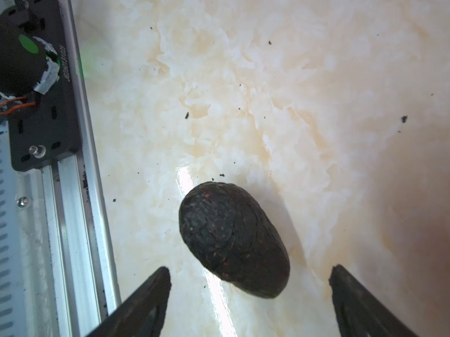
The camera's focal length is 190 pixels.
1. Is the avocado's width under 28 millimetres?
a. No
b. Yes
a. No
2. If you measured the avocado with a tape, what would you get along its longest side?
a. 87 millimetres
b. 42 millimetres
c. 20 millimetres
a. 87 millimetres
